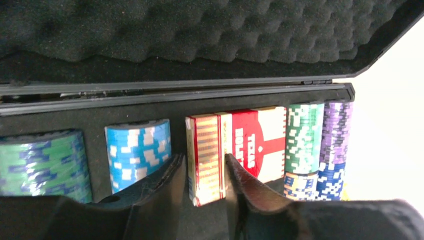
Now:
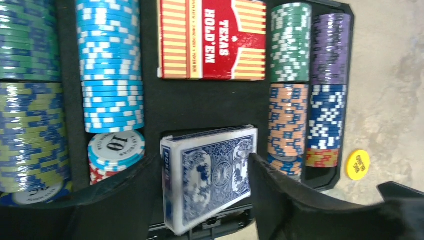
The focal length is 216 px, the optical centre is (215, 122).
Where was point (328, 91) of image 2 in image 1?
[332, 169]
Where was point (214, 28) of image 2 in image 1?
[242, 145]
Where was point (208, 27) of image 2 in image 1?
[238, 146]
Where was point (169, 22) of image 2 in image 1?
[203, 153]
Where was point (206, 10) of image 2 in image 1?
[235, 130]
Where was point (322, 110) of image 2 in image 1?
[327, 184]
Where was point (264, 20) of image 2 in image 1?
[285, 123]
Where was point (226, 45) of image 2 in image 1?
[253, 157]
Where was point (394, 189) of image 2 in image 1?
out of view
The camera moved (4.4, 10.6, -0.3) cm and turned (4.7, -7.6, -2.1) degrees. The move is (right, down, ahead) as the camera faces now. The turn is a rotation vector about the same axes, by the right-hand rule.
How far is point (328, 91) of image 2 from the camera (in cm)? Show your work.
Match in image 1: (332, 169)
Lens distortion: small
Corrected for the turn = (332, 169) rotated by (-4.7, 7.6, 2.1) degrees = (373, 198)
Shift in y = 198 - 91 = 107 px
Pixels from centre = 198 - 122 = 76 px
Depth = (focal length * move down - pixels from centre * move ahead) / shift = (216 * 10.6 - 76 * (-0.3)) / 107 = (2289.6 - (-22.8)) / 107 = 2312.4 / 107 = 21.6 cm
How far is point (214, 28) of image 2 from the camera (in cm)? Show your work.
Match in image 1: (242, 145)
Lens distortion: small
Corrected for the turn = (242, 145) rotated by (-4.7, 7.6, 2.1) degrees = (271, 166)
Shift in y = 166 - 28 = 138 px
Pixels from centre = 166 - 122 = 44 px
Depth = (focal length * move down - pixels from centre * move ahead) / shift = (216 * 10.6 - 44 * (-0.3)) / 138 = (2289.6 - (-13.2)) / 138 = 2302.8 / 138 = 16.7 cm
